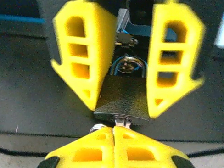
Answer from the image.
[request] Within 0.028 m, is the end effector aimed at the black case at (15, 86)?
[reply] No.
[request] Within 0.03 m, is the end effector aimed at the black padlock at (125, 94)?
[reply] Yes.
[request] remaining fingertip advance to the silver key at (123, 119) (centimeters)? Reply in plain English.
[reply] In the pointing direction, the distance still to close between the jaws and the silver key at (123, 119) is 1.1 cm.
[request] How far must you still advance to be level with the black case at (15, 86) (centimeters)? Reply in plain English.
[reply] Moving straight along its axis, the tool tip reaches the level of the black case at (15, 86) after 3.3 cm.
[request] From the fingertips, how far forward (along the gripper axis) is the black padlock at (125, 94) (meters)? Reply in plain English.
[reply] To be level with the black padlock at (125, 94), the gripper must still advance 0.019 m.
